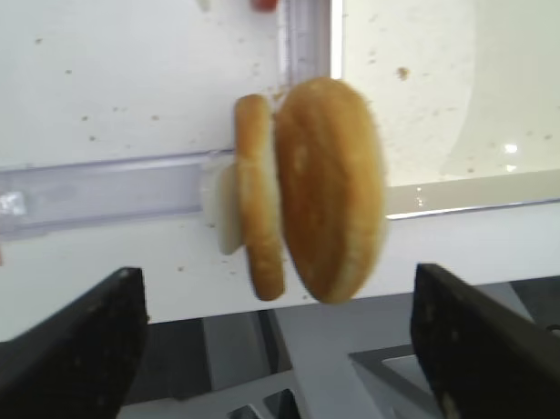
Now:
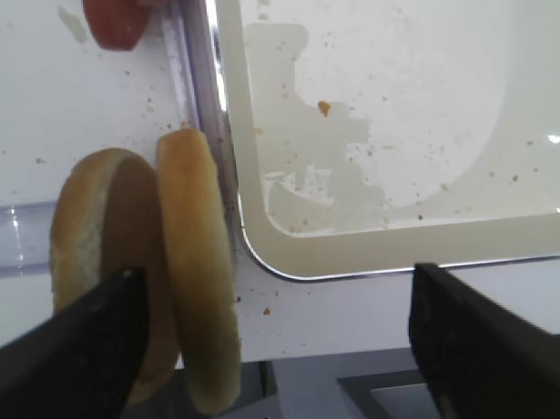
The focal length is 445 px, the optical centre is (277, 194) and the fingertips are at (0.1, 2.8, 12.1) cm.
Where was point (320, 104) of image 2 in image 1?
[400, 69]
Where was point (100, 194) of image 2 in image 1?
[270, 122]
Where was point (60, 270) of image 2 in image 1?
[249, 173]
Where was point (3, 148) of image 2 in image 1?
[124, 105]
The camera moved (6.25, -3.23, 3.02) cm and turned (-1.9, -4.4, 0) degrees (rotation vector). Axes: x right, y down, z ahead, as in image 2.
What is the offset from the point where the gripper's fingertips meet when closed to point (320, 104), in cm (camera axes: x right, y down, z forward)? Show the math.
Same point in image 1: (400, 69)
Lens distortion: small
Without the rotation = (400, 69) rotated by (1.9, 4.4, 0) degrees = (439, 50)
Disparity in x = 439 - 320 = 119 px
Pixels from centre = 439 - 277 = 162 px
Depth = (focal length · move right - pixels from centre · move ahead) / disparity = (445 · 6.25 - 162 · 3.02) / 119 = (2781.25 - 489.24) / 119 = 2292.01 / 119 = 19.3 cm
Right of the camera = (x - centre x) · depth / focal length = (320 - 277) · 19.3 / 445 = 1.9 cm
Down from the camera = (y - centre y) · depth / focal length = (104 - 194) · 19.3 / 445 = -3.9 cm
From the fingertips = (right, down, depth) - fingertips = (1.9, -3.9, 19.3) - (0.1, 2.8, 12.1) = (1.8, -6.7, 7.2) cm
Between the fingers? no
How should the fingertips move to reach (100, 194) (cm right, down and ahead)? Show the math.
Same point in image 1: (270, 122)
Lens distortion: small
Without the rotation = (270, 122) rotated by (1.9, 4.4, 0) degrees = (304, 107)
Disparity in x = 304 - 100 = 204 px
Pixels from centre = 304 - 277 = 27 px
Depth = (focal length · move right - pixels from centre · move ahead) / disparity = (445 · 6.25 - 27 · 3.02) / 204 = (2781.25 - 81.54) / 204 = 2699.71 / 204 = 13.2 cm
Right of the camera = (x - centre x) · depth / focal length = (100 - 277) · 13.2 / 445 = -5.3 cm
Down from the camera = (y - centre y) · depth / focal length = (194 - 194) · 13.2 / 445 = 0.0 cm
From the fingertips = (right, down, depth) - fingertips = (-5.3, 0.0, 13.2) - (0.1, 2.8, 12.1) = (-5.4, -2.8, 1.1) cm
Between the fingers? no
